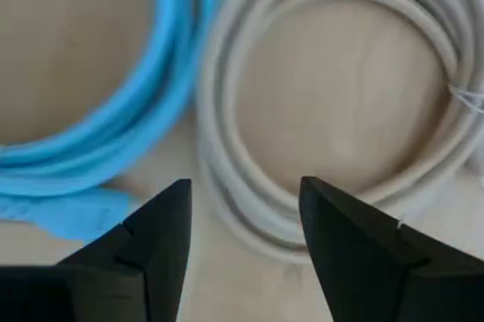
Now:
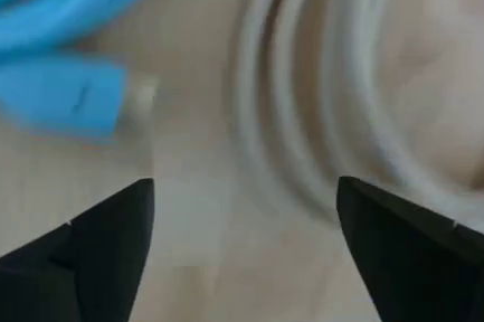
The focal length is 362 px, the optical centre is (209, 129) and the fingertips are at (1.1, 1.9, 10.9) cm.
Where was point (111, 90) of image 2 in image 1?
[121, 211]
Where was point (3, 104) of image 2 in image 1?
[50, 226]
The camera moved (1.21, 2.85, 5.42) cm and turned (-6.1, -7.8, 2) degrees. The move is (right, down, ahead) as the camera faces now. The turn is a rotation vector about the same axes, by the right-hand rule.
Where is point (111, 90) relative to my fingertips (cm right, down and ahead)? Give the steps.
In image 1: (121, 211)
Lens distortion: small
Without the rotation = (121, 211) rotated by (6.1, 7.8, -2) degrees = (175, 172)
Disparity in y = 172 − 90 = 82 px
Pixels from centre = 172 − 129 = 43 px
Depth = (focal length × move down − pixels from centre × move ahead) / disparity = (362 × 2.85 − 43 × 5.42) / 82 = (1031.7 − 233.06) / 82 = 798.64 / 82 = 9.7 cm
Right of the camera = (x − centre x) × depth / focal length = (111 − 209) × 9.7 / 362 = -2.6 cm
Down from the camera = (y − centre y) × depth / focal length = (90 − 129) × 9.7 / 362 = -1.0 cm
From the fingertips = (right, down, depth) − fingertips = (-2.6, -1.0, 9.7) − (1.1, 1.9, 10.9) = (-3.7, -2.9, -1.2) cm
Is that point where the fingertips would close? no
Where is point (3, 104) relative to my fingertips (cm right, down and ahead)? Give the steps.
In image 1: (50, 226)
Lens distortion: small
Without the rotation = (50, 226) rotated by (6.1, 7.8, -2) degrees = (111, 186)
Disparity in x = 111 − 3 = 108 px
Pixels from centre = 111 − 209 = -98 px
Depth = (focal length × move right − pixels from centre × move ahead) / disparity = (362 × 1.21 − (-98) × 5.42) / 108 = (438.02 − (-531.16)) / 108 = 969.18 / 108 = 9.0 cm
Right of the camera = (x − centre x) × depth / focal length = (3 − 209) × 9.0 / 362 = -5.1 cm
Down from the camera = (y − centre y) × depth / focal length = (104 − 129) × 9.0 / 362 = -0.6 cm
From the fingertips = (right, down, depth) − fingertips = (-5.1, -0.6, 9.0) − (1.1, 1.9, 10.9) = (-6.2, -2.5, -1.9) cm
Is that point where the fingertips would close? no
